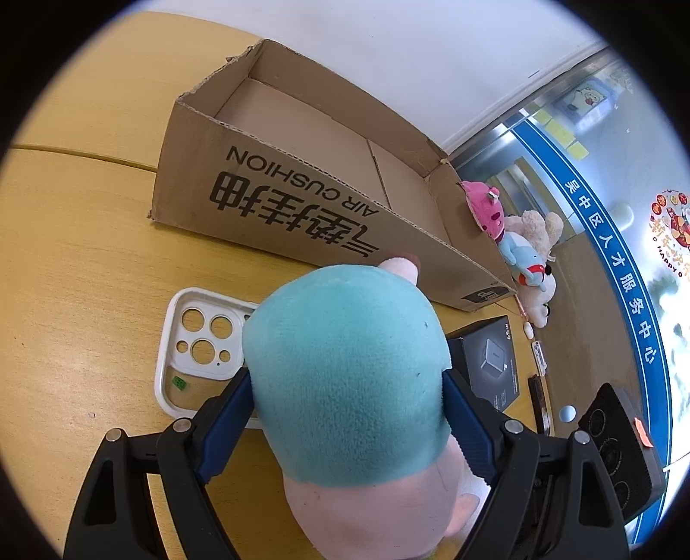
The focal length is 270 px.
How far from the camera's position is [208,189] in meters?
0.125

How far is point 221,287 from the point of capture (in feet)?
0.529

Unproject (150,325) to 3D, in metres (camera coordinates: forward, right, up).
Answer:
(0.120, -0.112, -0.016)

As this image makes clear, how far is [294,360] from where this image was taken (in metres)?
0.093

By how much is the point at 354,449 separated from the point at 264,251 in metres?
0.156

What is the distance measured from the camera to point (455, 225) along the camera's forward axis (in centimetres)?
45.4

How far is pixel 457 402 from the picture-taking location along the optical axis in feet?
0.296

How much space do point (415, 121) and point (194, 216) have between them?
105.4cm

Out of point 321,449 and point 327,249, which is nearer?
point 321,449

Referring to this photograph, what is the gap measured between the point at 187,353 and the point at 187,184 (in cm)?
9.5

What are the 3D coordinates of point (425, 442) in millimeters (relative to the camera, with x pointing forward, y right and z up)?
(94, 32, -60)

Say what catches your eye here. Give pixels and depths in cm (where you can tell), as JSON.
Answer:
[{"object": "empty cardboard box", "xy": [302, 172], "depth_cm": 12.6}, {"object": "plush toy", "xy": [349, 379], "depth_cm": 8.9}, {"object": "white phone case", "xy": [202, 344], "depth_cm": 13.7}, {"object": "yellow wooden worktop", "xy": [86, 241]}, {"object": "black carton", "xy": [487, 365], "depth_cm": 22.6}]

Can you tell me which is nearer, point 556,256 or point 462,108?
point 556,256

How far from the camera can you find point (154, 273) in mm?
133

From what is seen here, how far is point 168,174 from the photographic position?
0.353 ft

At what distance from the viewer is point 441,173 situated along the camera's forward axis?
1.639 feet

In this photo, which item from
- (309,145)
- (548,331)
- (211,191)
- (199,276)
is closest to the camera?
(211,191)

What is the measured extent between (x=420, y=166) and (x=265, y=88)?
1.174 feet
